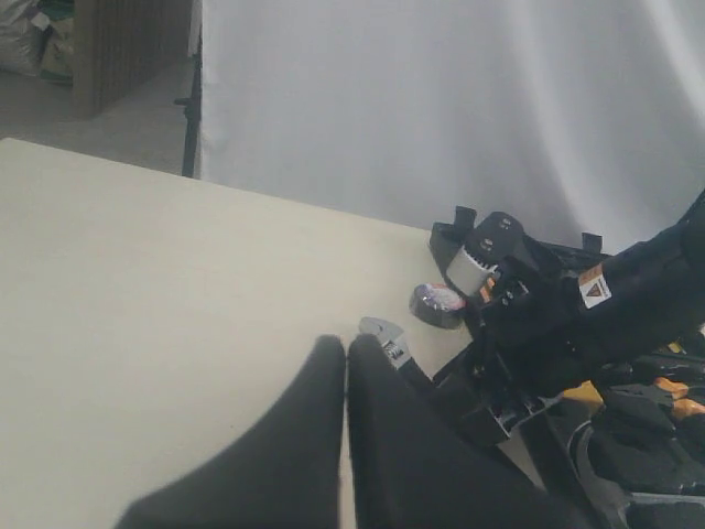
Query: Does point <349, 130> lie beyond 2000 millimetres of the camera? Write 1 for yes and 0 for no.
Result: 0
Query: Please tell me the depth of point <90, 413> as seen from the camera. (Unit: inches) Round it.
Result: 13 inches.
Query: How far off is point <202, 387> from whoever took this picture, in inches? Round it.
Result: 14 inches.
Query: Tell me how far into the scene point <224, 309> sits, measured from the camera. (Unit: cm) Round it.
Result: 43 centimetres.
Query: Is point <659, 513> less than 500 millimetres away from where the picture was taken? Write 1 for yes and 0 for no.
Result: 1
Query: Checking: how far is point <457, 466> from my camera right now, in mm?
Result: 63 millimetres.
